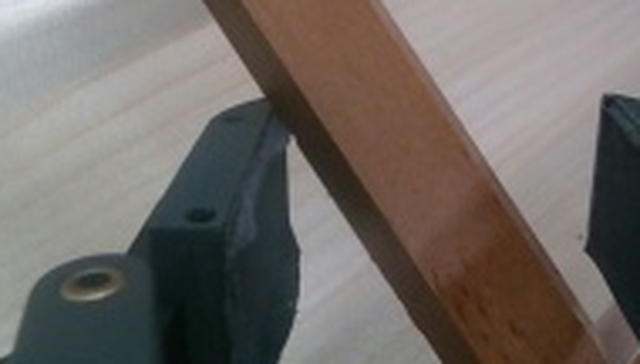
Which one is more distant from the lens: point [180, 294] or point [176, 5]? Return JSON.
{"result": "point [176, 5]"}
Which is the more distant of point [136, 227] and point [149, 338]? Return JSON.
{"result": "point [136, 227]"}
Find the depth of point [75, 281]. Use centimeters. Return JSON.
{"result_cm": 7.2}
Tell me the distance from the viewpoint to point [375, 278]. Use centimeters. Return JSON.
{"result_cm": 16.9}
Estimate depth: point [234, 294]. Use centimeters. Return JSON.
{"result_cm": 7.5}
